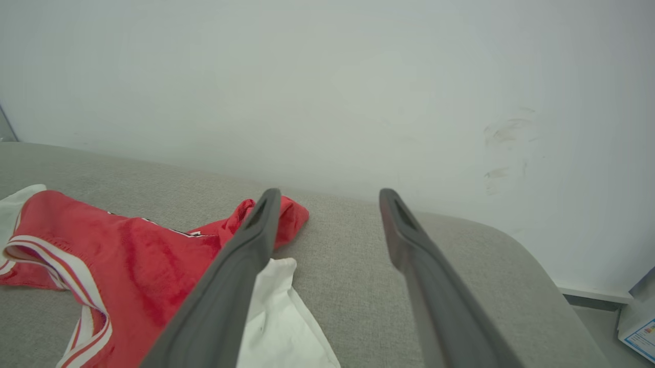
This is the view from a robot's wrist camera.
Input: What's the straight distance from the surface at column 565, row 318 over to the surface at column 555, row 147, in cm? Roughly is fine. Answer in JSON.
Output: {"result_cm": 38}
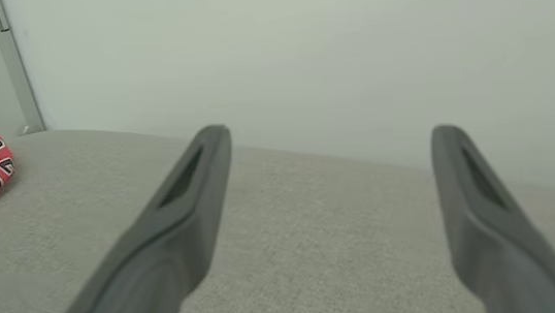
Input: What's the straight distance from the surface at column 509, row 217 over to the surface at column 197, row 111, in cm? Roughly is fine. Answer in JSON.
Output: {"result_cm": 78}
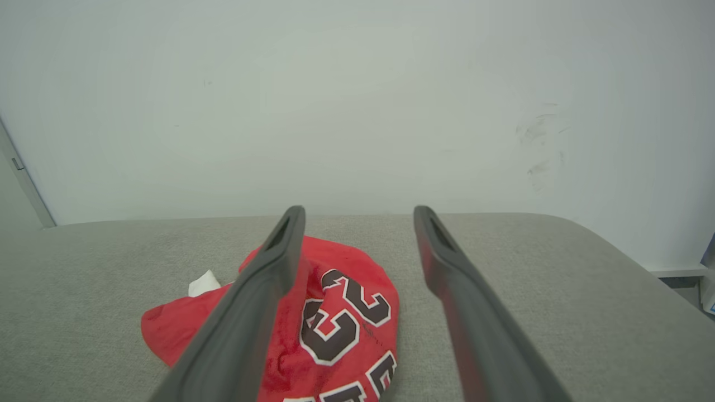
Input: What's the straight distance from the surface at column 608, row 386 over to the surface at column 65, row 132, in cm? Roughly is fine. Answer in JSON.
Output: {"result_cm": 115}
